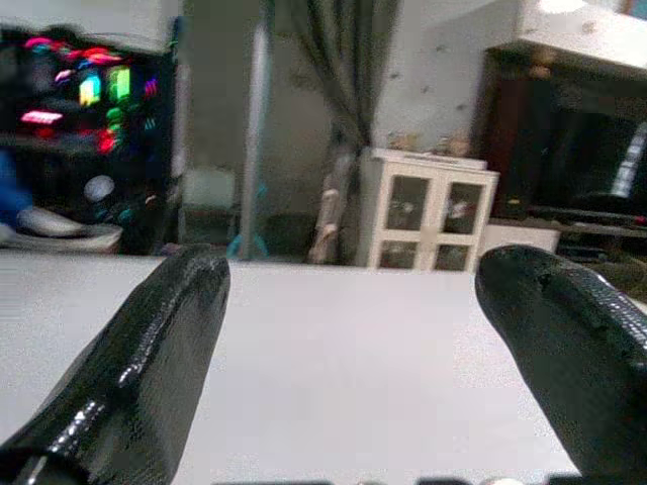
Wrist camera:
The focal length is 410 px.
So how far away from us is the spot at pixel (135, 191) in this picture?
[A] 1.962m
[B] 7.854m
[C] 0.981m
[D] 3.926m
Answer: [C]
How far is the spot at pixel (611, 288) from the spot at pixel (534, 252)?
[A] 0.020m
[B] 0.009m
Answer: [A]
Who is nearer to the camera, the spot at pixel (534, 252) or the spot at pixel (156, 336)?
[A] the spot at pixel (156, 336)
[B] the spot at pixel (534, 252)
Answer: [A]
is the spot at pixel (149, 327) behind the spot at pixel (502, 278) depth-wise
[A] Yes
[B] No
Answer: [B]
What is the depth value of the spot at pixel (611, 288)?
[A] 0.289m
[B] 0.146m
[C] 0.074m
[D] 0.037m
Answer: [C]
the camera and the spot at pixel (571, 295) less than 0.034m apart?
[A] No
[B] Yes
Answer: [A]
Distance of the spot at pixel (156, 336) relative to the spot at pixel (135, 191)?
[A] 1.019m
[B] 0.264m
[C] 0.134m
[D] 0.519m
Answer: [A]
